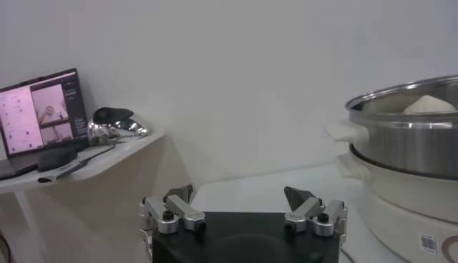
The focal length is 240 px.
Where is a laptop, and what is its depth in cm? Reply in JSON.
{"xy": [44, 121], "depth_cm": 79.6}
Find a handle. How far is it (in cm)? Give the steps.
Location: (347, 131)
Endpoints: (325, 128), (369, 135)
Apparent span = √((369 - 325)² + (135 - 128)²) = 45 px
True span ≈ 6.4 cm
Depth = focal length · true span / apparent span = 240 · 6.4 / 45 = 34.1 cm
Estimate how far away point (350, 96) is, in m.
0.656
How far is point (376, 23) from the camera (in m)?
0.609
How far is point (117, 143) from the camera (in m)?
0.680
